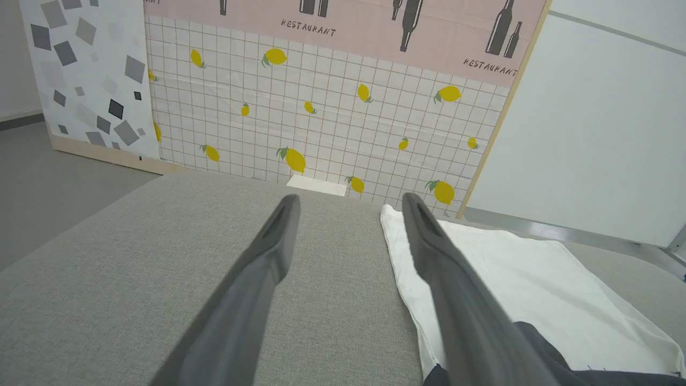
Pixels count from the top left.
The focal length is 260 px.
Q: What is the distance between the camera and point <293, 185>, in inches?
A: Maybe 39.2 in.
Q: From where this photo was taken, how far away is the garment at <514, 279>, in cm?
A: 37.5 cm, roughly.
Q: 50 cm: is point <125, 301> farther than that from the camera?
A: no
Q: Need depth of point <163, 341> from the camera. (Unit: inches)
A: Its depth is about 9.0 in.
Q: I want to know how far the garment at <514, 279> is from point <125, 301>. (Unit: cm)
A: Best guess: 48.8 cm.
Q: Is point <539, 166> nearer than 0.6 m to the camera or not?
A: no
